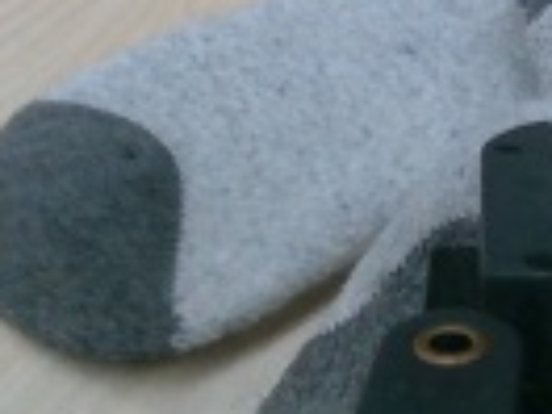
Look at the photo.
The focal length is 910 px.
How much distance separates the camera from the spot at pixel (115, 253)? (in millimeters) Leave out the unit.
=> 232
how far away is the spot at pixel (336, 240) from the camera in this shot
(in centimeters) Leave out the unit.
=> 23.0
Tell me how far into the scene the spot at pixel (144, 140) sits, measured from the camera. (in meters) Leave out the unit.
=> 0.245
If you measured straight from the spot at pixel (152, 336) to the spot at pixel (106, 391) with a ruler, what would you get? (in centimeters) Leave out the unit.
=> 1.7
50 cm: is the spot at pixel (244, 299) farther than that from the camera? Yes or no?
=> No
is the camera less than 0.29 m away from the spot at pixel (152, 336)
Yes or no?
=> Yes
